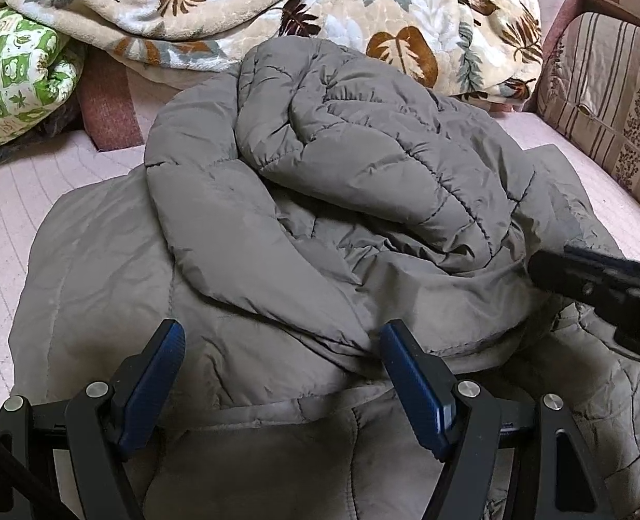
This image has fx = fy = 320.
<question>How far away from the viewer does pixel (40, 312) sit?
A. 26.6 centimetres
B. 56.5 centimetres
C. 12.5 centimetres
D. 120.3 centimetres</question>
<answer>C. 12.5 centimetres</answer>
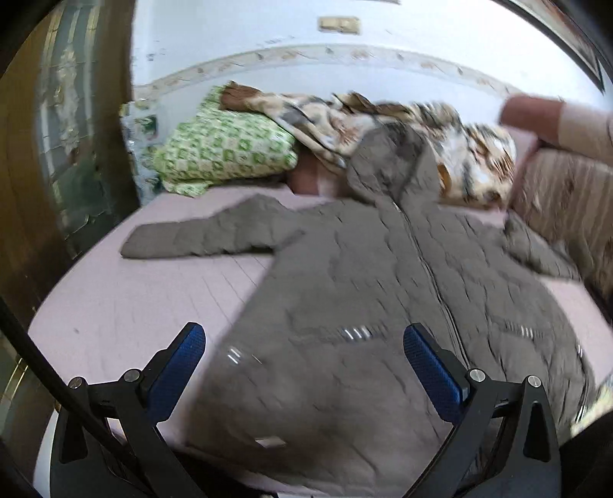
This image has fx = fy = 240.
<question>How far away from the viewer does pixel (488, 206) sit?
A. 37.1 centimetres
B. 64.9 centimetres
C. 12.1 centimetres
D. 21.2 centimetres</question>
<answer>B. 64.9 centimetres</answer>
